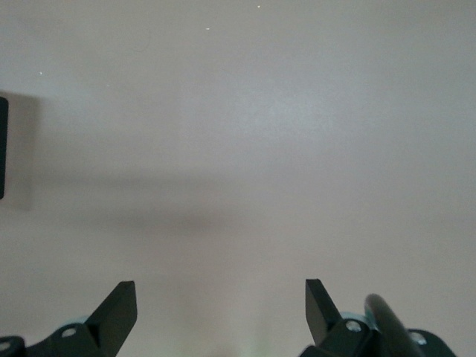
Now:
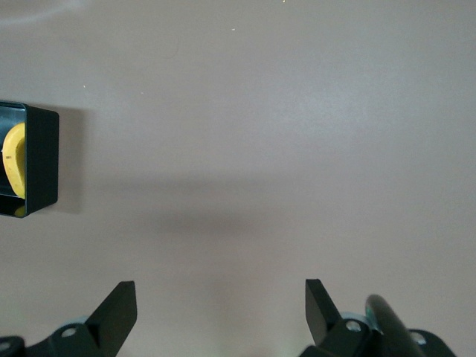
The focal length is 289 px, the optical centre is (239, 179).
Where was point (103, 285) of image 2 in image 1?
[55, 289]
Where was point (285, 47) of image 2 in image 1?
[259, 52]
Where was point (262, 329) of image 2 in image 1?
[226, 329]
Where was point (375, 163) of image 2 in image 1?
[338, 169]
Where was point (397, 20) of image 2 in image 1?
[362, 36]
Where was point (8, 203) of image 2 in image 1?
out of view
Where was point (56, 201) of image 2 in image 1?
[2, 197]
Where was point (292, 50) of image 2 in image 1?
[265, 54]
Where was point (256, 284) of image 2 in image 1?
[221, 284]
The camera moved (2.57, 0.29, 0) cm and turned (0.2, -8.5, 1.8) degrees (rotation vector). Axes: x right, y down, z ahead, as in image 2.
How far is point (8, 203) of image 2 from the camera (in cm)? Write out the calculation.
Match in image 1: out of view, so can't triangulate
Estimated depth ≈ 67.8 cm
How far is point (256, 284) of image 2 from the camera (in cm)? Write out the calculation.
Match in image 1: (221, 284)
Lens distortion: small
Without the rotation = (221, 284) rotated by (-0.2, 8.5, -1.8) degrees = (267, 285)
Disparity in x = 267 - 256 = 11 px
Pixels from centre = 267 - 239 = 28 px
Depth = (focal length × move right - pixels from centre × move ahead) / disparity = (289 × 2.57 - 28 × 0) / 11 = (742.73 - 0) / 11 = 742.73 / 11 = 67.5 cm
